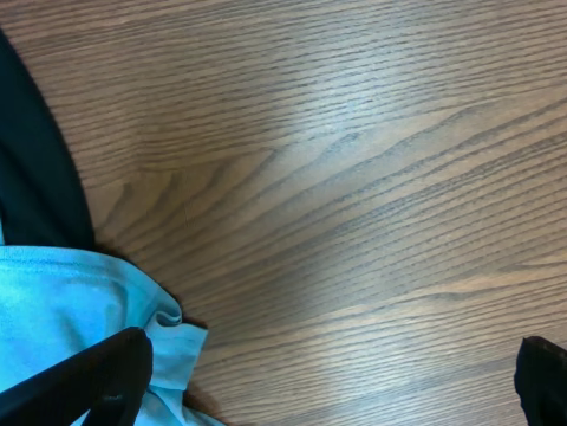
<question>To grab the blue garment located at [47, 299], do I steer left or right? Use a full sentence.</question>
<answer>The lateral correction needed for the blue garment located at [47, 299] is to the left.</answer>
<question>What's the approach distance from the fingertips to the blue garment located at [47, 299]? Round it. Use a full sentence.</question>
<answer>The forward distance from the fingertips along the gripper's pointing direction to the blue garment located at [47, 299] is 10cm.</answer>
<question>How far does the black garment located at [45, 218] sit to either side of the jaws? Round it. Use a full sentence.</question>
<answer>To line the gripper up with the black garment located at [45, 218], it needs to move 17cm left.</answer>
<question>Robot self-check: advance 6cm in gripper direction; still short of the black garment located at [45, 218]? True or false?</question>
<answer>true</answer>
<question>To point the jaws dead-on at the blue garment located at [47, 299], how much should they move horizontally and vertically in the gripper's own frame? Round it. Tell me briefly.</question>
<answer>You'd move 17cm left and 7cm down.</answer>
